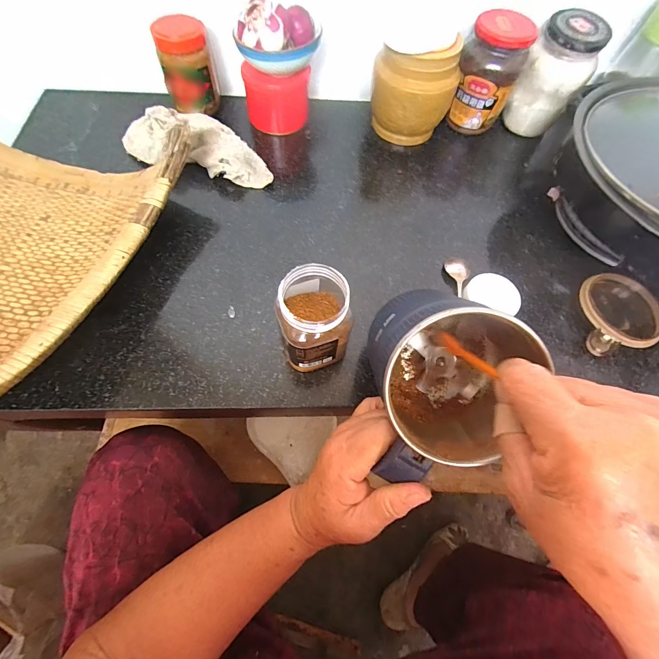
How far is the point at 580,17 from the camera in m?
0.45

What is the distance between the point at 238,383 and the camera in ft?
1.20

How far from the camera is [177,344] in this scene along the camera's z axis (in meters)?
0.39

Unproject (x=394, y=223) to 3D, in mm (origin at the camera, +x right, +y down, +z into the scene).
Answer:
(91, -148, 464)

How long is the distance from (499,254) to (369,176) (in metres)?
0.22

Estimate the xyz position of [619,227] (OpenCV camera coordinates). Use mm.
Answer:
(335, -118, 385)

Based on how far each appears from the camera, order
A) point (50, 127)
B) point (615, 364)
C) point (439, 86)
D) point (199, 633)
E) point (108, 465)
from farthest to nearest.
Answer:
point (50, 127)
point (439, 86)
point (615, 364)
point (108, 465)
point (199, 633)

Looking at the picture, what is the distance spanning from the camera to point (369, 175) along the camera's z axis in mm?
504

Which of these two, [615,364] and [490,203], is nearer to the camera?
[615,364]

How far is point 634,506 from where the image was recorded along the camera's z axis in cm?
12.6

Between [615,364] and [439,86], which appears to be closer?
[615,364]

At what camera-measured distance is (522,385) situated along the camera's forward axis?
0.552ft

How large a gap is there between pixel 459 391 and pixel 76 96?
0.76 meters

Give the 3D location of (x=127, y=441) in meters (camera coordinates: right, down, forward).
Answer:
(-0.218, 0.121, 0.362)

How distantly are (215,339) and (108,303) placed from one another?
0.13 m

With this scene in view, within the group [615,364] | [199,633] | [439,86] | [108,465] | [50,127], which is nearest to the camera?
[199,633]

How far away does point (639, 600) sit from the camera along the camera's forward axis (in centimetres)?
12.7

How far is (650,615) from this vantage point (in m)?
0.13

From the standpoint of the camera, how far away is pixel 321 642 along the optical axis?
636mm

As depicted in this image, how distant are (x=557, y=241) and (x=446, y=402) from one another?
34.1 cm

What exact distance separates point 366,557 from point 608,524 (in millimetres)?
736

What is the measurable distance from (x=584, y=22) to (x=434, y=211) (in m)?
0.31
